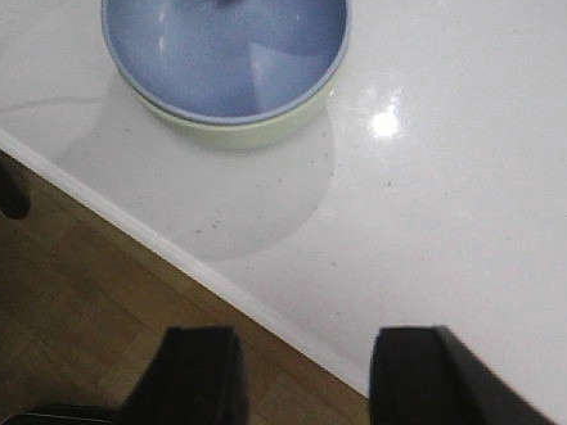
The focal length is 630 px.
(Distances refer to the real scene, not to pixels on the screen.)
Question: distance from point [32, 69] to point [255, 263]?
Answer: Best guess: 20.8 centimeters.

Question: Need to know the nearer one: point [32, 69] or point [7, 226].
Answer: That's point [32, 69].

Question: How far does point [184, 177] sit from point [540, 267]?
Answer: Close to 21.3 centimeters.

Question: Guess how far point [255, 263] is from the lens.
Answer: The depth is 36.0 centimeters.

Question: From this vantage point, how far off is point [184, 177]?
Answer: Around 38.8 centimeters.

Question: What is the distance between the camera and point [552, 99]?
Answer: It's 40.1 centimeters away.

